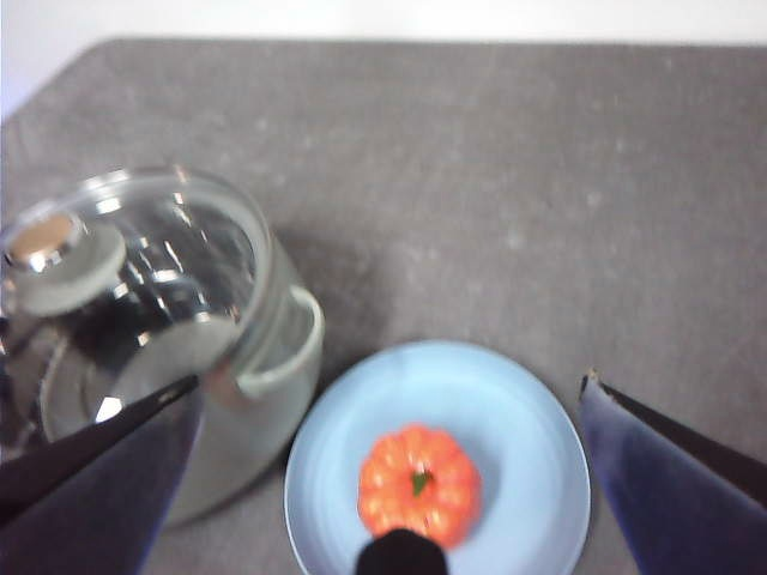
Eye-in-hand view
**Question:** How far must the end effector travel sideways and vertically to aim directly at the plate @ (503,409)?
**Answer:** right: 3.2 inches, then down: 6.1 inches

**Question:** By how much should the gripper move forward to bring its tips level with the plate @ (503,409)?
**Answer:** 8.7 inches

